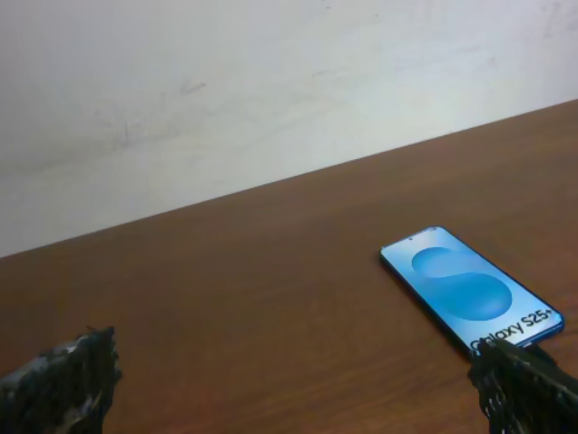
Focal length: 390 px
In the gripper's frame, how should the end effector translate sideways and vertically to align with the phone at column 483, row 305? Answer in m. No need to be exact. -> 0.14 to the right / 0.13 down
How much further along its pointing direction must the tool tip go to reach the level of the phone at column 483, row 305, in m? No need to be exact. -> 0.17
